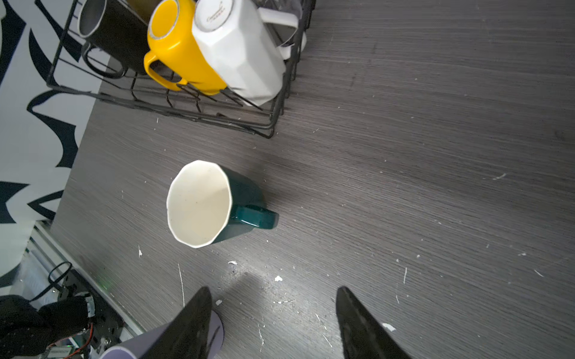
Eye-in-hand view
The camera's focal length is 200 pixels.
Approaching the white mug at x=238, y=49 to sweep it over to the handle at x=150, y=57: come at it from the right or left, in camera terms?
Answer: right
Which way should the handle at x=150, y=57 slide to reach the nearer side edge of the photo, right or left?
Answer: left
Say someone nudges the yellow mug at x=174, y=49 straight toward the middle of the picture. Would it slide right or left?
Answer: right
